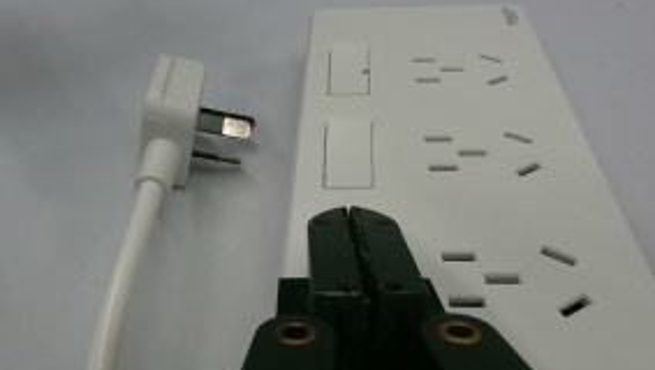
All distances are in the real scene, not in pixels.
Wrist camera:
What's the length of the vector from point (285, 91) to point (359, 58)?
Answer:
The distance of point (285, 91) from point (359, 58) is about 45 mm.
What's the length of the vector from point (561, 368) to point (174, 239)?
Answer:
The distance of point (561, 368) from point (174, 239) is about 114 mm.
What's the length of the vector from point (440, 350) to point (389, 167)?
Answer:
The distance of point (440, 350) from point (389, 167) is about 87 mm.
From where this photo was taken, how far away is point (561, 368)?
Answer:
The camera is separated from point (561, 368) by 100 mm.
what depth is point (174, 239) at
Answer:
Measured from the camera, point (174, 239) is 159 mm away.
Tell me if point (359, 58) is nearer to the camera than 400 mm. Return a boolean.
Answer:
True
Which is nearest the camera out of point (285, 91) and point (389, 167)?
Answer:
Of the two, point (285, 91) and point (389, 167), the one nearest the camera is point (389, 167).
